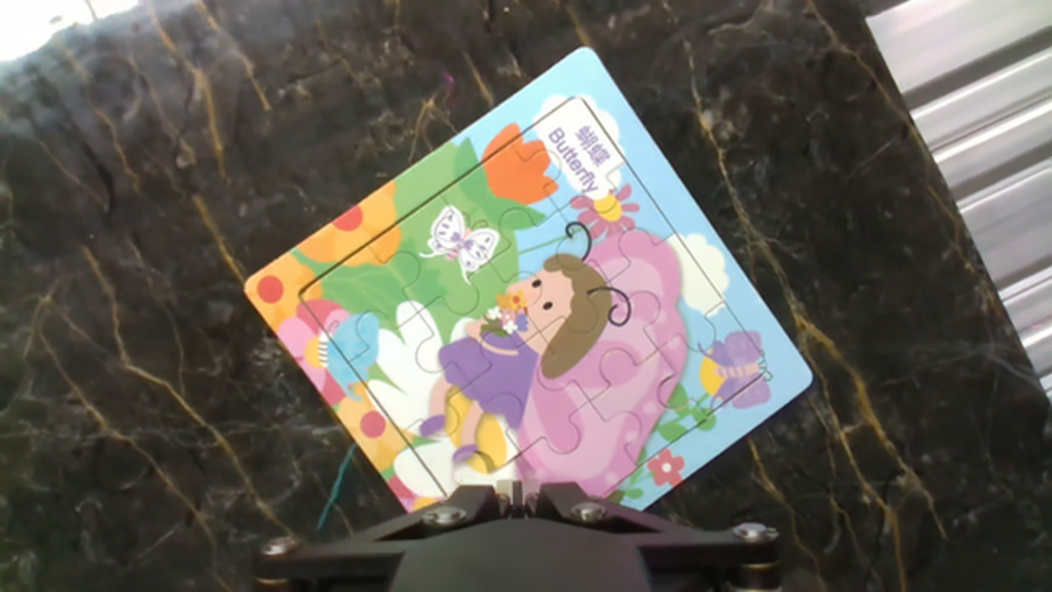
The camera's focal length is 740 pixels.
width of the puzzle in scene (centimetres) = 14.7
